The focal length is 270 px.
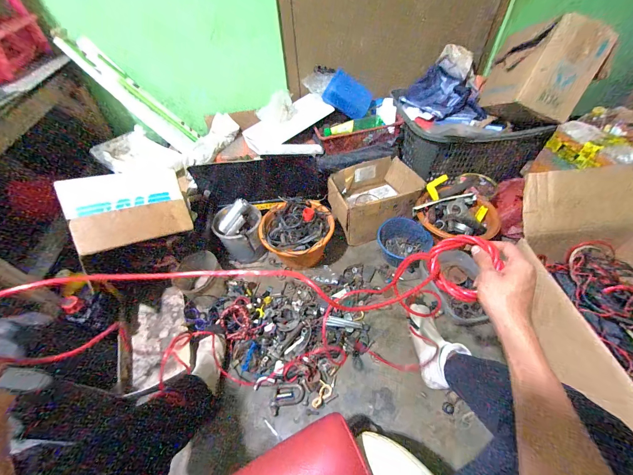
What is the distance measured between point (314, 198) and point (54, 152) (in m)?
0.815

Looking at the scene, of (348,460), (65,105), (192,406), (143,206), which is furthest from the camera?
(65,105)

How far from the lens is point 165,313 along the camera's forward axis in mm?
906

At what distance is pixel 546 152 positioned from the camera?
0.945 metres

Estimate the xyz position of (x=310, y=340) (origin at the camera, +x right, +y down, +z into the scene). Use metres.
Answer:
(-0.017, 0.305, 0.804)

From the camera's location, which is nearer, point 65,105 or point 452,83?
point 65,105

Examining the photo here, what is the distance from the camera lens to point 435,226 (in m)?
0.905

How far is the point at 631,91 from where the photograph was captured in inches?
46.48

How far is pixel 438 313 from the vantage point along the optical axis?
834 millimetres

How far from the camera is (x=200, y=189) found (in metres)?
0.941

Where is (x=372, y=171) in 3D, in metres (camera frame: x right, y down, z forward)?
(0.229, -0.269, 1.098)

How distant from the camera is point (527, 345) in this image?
32.1 cm

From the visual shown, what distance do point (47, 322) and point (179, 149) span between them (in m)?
0.721

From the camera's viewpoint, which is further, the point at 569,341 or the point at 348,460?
the point at 569,341

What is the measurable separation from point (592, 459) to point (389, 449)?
324mm

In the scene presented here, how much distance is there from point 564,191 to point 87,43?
4.850 ft

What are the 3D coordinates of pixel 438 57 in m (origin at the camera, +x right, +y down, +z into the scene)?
(0.498, -0.731, 1.098)

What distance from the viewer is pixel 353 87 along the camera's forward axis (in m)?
1.001

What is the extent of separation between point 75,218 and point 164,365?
0.453 meters

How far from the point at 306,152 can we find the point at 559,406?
79.3 centimetres

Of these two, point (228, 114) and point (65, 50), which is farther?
point (228, 114)

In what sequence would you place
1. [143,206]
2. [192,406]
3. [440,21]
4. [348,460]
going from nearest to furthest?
[348,460], [192,406], [143,206], [440,21]

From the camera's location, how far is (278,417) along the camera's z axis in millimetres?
706
